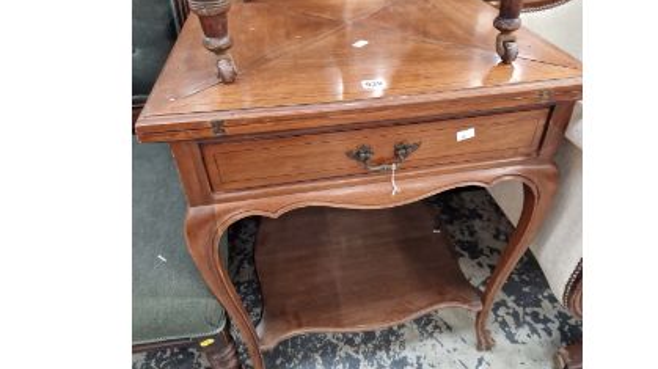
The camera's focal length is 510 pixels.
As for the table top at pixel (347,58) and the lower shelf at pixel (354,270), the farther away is the lower shelf.
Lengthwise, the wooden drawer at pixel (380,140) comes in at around 42.0 cm.
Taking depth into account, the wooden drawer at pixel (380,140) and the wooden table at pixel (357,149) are 3.2 cm apart.
